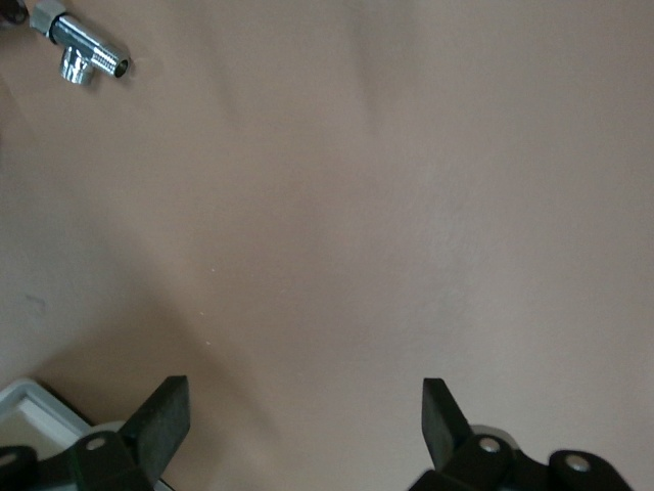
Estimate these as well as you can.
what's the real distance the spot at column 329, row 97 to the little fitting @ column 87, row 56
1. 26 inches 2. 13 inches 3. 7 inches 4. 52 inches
3

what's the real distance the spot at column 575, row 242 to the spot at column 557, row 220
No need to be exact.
1 inch

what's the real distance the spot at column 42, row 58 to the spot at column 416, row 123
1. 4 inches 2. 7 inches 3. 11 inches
3

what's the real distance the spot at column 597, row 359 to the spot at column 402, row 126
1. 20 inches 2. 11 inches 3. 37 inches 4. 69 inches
2

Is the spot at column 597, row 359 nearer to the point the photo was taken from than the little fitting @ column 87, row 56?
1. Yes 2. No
2

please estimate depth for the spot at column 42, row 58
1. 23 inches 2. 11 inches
2

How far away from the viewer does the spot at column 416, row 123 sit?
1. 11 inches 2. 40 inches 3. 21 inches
1

